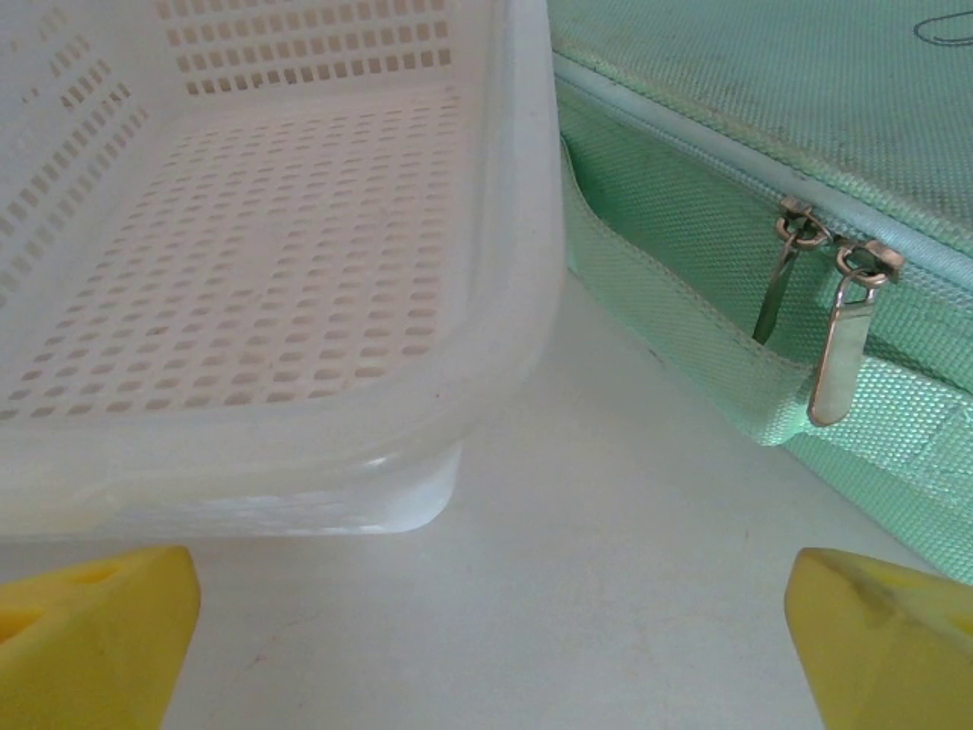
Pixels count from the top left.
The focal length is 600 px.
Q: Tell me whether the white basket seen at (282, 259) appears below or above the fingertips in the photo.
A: above
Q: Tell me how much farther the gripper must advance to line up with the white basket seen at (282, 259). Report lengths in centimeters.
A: 18.6 cm
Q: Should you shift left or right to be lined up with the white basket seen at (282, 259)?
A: left
